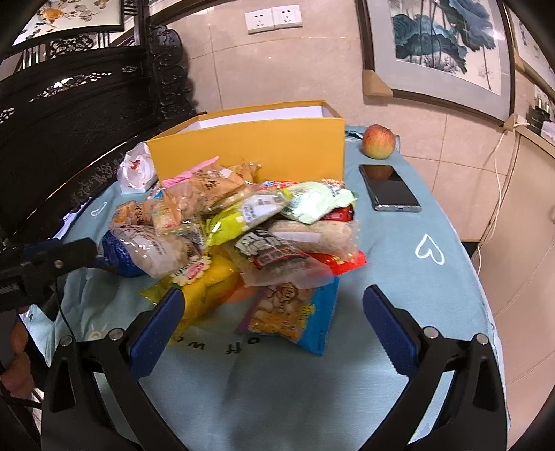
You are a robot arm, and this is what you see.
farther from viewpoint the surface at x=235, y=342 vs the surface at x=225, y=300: The surface at x=225, y=300
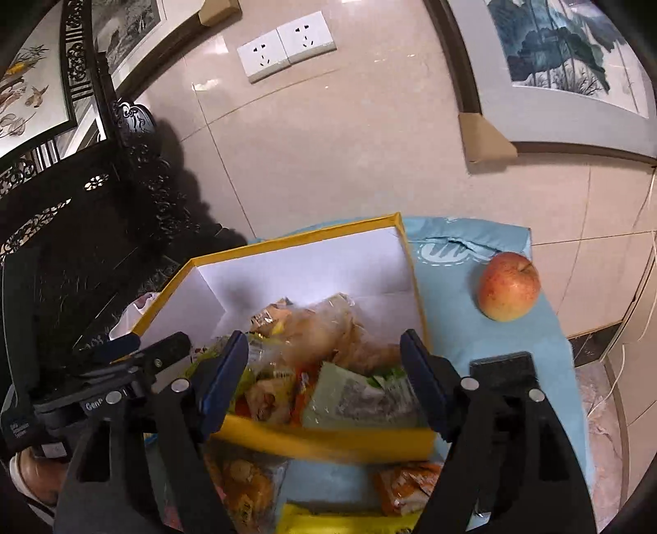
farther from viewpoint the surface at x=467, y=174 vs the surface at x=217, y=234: The surface at x=217, y=234
